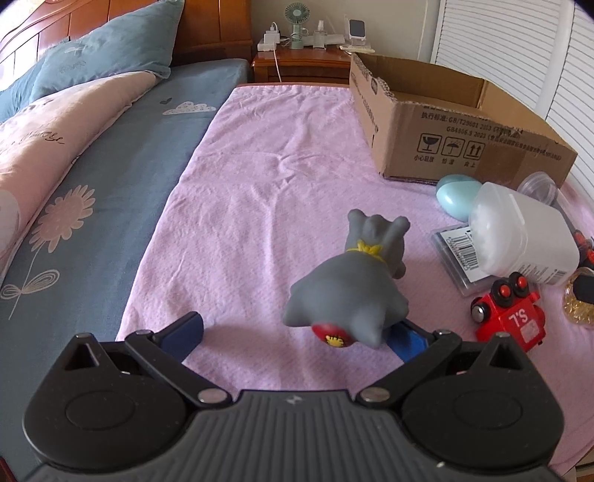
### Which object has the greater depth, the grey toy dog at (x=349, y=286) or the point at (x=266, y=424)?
grey toy dog at (x=349, y=286)

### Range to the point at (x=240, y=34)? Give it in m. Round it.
0.81

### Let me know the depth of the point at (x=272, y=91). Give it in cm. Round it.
38

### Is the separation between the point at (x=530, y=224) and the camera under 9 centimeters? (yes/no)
No

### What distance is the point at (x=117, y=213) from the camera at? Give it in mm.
330

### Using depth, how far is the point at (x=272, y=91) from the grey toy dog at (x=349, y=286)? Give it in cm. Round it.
38

